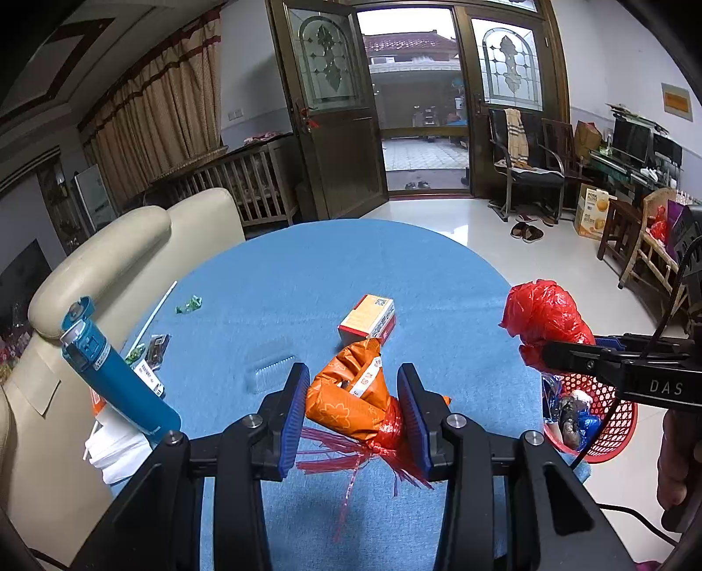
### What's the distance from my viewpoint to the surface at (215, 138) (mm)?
2251 mm

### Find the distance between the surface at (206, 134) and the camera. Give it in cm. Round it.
222 cm

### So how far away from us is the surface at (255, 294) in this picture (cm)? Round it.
55 cm

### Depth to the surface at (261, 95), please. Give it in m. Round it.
1.96 m

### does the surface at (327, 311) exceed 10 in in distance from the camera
yes

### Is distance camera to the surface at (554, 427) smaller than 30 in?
yes

